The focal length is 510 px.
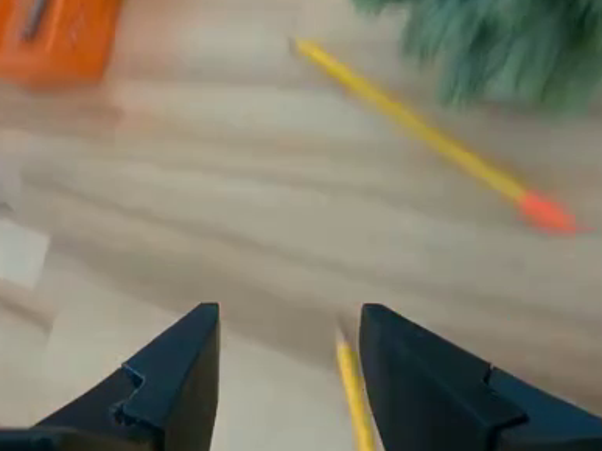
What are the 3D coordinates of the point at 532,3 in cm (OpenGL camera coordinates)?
(6.7, 6.4, -15.5)

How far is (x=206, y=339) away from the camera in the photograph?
0.277 ft

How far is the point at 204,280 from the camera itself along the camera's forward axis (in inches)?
11.41

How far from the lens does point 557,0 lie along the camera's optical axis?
6.09 inches

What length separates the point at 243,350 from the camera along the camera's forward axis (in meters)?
0.272

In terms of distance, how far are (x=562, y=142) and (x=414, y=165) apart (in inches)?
2.55

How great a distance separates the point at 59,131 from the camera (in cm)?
35.8

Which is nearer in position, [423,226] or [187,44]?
[423,226]

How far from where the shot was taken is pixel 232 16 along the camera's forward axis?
0.322 meters

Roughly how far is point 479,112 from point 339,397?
15.5 cm

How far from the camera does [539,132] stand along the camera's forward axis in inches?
9.66

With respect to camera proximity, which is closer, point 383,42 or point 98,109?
point 383,42

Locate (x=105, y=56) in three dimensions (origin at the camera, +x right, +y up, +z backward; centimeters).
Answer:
(-14.0, 12.1, -35.0)

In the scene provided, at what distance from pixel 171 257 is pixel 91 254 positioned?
65 millimetres

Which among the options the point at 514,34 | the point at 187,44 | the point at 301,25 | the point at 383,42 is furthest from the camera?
the point at 187,44

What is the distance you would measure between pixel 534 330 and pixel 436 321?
40 mm

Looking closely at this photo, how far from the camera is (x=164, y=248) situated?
304mm

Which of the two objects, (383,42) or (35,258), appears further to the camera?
(35,258)

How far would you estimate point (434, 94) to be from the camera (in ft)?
0.875

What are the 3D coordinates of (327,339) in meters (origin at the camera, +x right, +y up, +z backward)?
(0.013, -0.058, -0.258)

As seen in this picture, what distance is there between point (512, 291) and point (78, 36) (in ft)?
0.977

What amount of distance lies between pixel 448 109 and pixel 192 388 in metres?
0.225

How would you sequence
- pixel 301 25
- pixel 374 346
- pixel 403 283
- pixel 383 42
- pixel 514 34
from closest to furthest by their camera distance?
pixel 374 346, pixel 514 34, pixel 403 283, pixel 383 42, pixel 301 25
